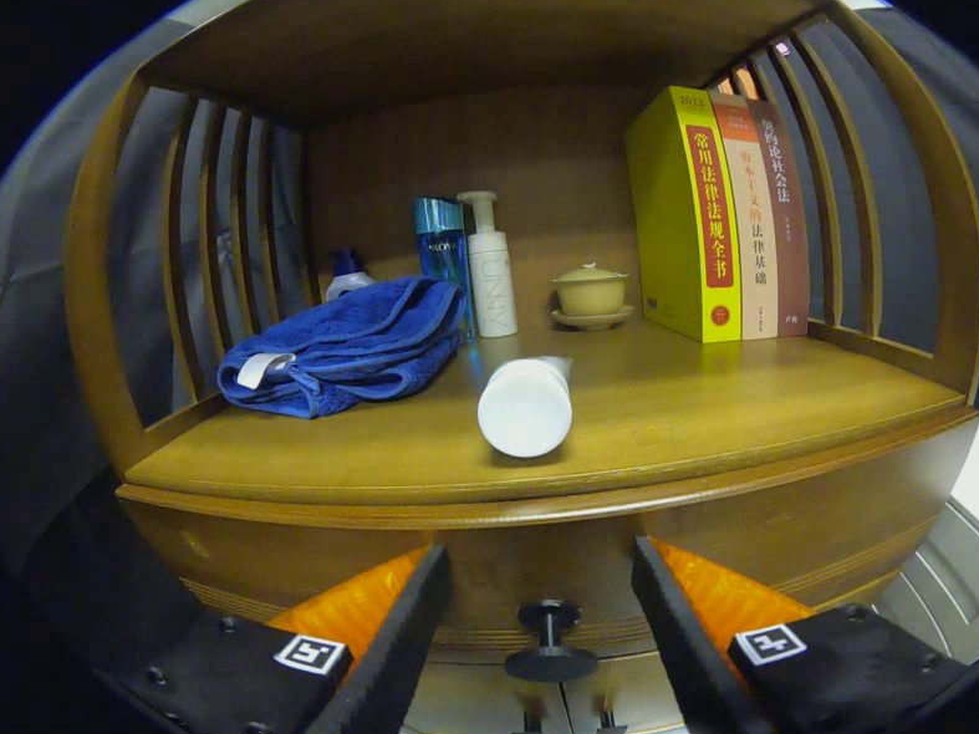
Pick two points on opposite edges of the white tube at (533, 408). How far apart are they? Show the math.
Actual size ~ 3.6 cm
Endpoints: (477, 408), (571, 408)
Size in pixels = 571 - 477 = 94 px
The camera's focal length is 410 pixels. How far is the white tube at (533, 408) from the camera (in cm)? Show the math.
Distance from the camera = focal length * actual size / size in pixels = 410 * 3.6 / 94 = 15.7 cm
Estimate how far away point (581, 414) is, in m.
0.201
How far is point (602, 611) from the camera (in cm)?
14.8
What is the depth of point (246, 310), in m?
0.307
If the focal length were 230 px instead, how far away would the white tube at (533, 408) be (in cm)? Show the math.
Distance from the camera = focal length * actual size / size in pixels = 230 * 3.6 / 94 = 8.8 cm
